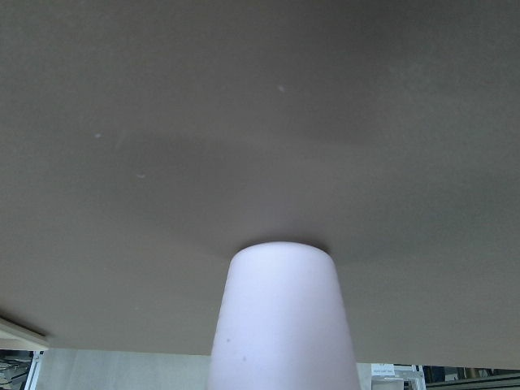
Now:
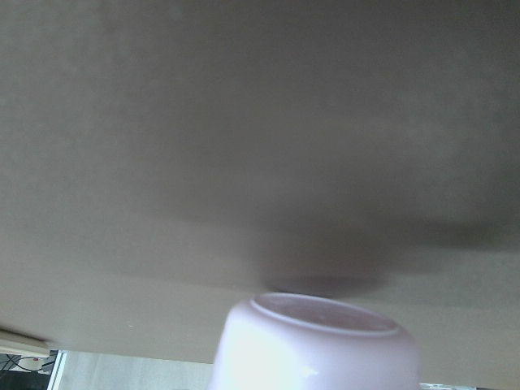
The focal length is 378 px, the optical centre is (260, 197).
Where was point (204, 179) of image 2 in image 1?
[214, 200]
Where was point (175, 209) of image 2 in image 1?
[197, 214]
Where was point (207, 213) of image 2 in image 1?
[212, 216]
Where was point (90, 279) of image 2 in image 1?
[127, 261]
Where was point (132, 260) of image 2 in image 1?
[162, 245]
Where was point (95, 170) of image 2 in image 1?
[165, 197]
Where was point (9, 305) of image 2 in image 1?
[46, 290]
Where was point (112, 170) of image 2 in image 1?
[173, 197]
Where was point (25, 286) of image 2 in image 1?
[74, 270]
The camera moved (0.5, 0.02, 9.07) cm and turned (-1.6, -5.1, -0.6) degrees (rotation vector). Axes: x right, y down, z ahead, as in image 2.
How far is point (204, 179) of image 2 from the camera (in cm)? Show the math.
Same point in image 1: (214, 200)
Lens distortion: small
Corrected for the turn = (214, 200) rotated by (1.6, 5.1, 0.6) degrees = (248, 189)
Disparity in x = 248 - 204 = 44 px
Pixels from centre = 248 - 260 = -12 px
Depth = (focal length · move right - pixels from centre · move ahead) / disparity = (378 · 0.5 - (-12) · 9.07) / 44 = (189 - (-108.84)) / 44 = 297.84 / 44 = 6.8 cm
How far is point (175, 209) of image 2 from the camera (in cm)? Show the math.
Same point in image 1: (197, 214)
Lens distortion: small
Corrected for the turn = (197, 214) rotated by (1.6, 5.1, 0.6) degrees = (231, 203)
Disparity in x = 231 - 175 = 56 px
Pixels from centre = 231 - 260 = -29 px
Depth = (focal length · move right - pixels from centre · move ahead) / disparity = (378 · 0.5 - (-29) · 9.07) / 56 = (189 - (-263.03)) / 56 = 452.03 / 56 = 8.1 cm
